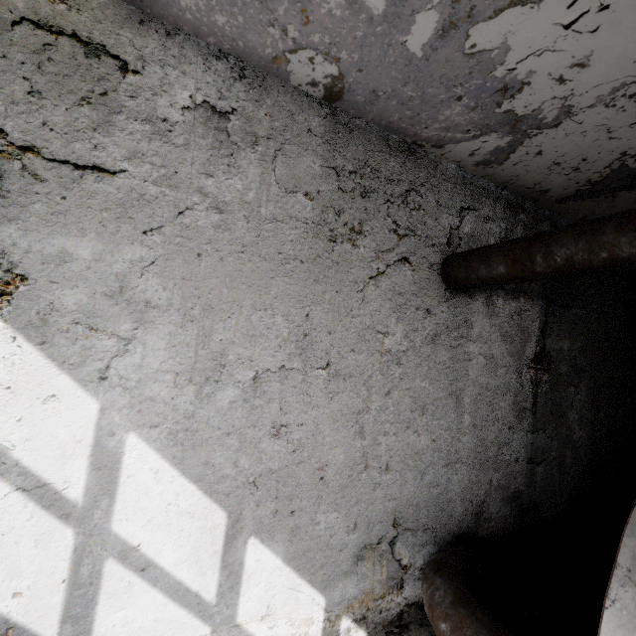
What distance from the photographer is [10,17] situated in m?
2.82

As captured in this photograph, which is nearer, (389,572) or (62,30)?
(62,30)

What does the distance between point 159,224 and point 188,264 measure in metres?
0.49

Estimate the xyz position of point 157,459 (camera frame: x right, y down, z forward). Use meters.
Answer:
(-1.63, 1.44, 3.23)

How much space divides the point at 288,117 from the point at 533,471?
279 inches

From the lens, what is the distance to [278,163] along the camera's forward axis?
3.86 meters

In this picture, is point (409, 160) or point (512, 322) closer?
point (409, 160)

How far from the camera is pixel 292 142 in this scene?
12.9 feet

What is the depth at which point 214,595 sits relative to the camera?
3436 mm

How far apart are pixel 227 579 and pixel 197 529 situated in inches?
27.8

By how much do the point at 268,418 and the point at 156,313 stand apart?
1.70 metres

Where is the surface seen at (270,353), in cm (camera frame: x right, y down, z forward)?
(-56, 42, 377)

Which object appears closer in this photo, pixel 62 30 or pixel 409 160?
pixel 62 30

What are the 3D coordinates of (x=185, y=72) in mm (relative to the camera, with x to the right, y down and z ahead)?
(-1431, -2653, 3430)

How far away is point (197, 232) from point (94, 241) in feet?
3.09

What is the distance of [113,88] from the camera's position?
3143mm

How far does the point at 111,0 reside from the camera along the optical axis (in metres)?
3.15

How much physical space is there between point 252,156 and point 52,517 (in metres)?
4.12

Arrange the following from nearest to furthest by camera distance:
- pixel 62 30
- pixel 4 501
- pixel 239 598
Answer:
pixel 4 501 < pixel 62 30 < pixel 239 598

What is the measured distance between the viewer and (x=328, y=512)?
4039 millimetres

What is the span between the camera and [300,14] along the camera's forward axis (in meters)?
3.10

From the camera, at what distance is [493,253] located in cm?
417

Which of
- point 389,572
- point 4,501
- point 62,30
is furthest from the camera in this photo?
point 389,572
